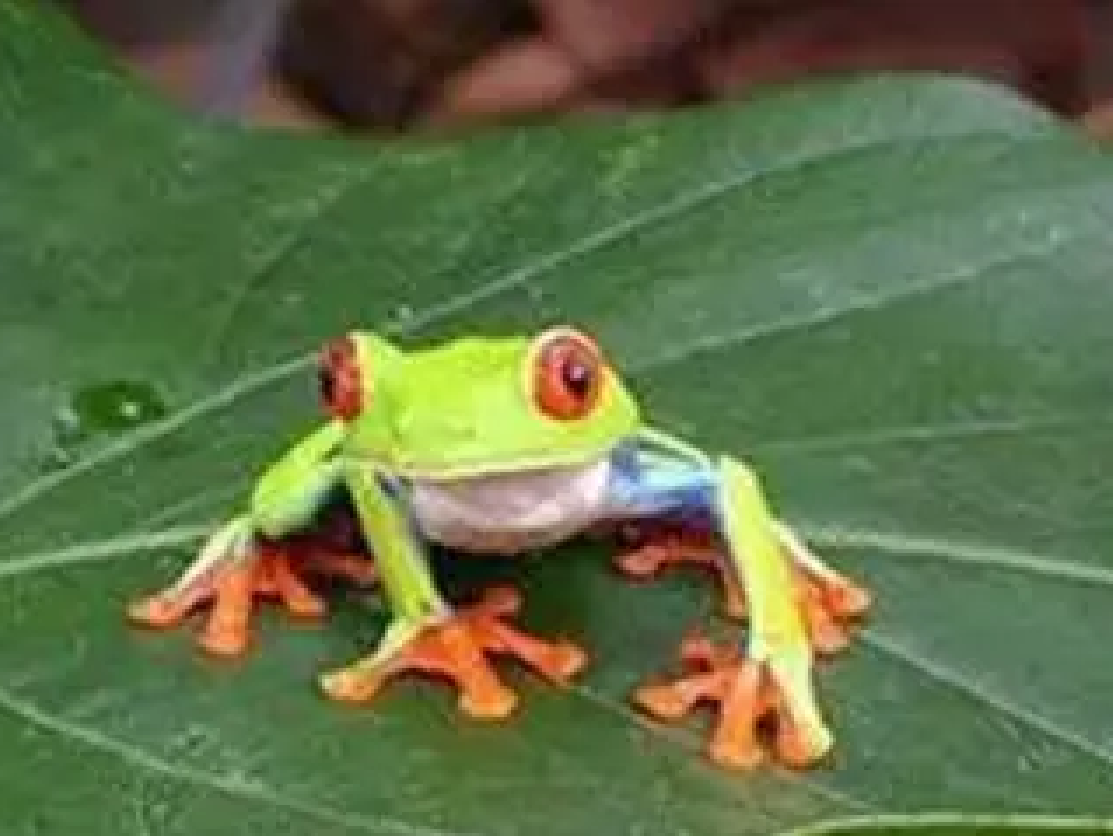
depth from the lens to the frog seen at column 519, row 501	48.2 centimetres
